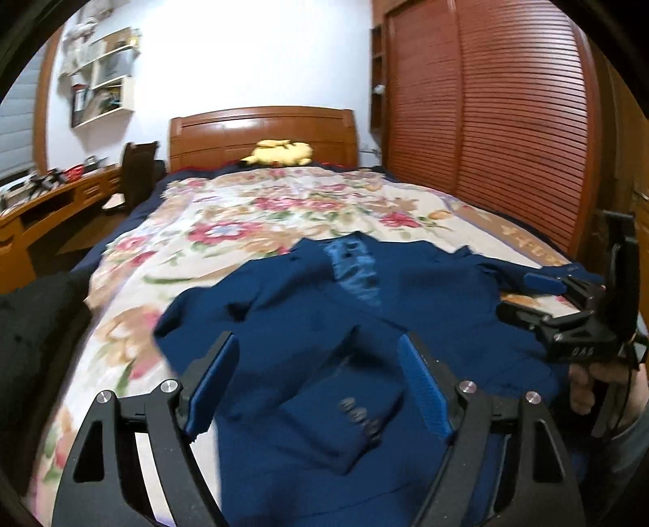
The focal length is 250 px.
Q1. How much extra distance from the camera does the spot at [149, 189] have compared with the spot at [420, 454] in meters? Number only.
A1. 0.96

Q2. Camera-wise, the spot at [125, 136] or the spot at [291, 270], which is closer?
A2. spot at [291, 270]

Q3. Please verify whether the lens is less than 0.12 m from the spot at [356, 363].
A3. no

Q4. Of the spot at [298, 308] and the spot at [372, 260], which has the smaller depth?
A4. spot at [298, 308]

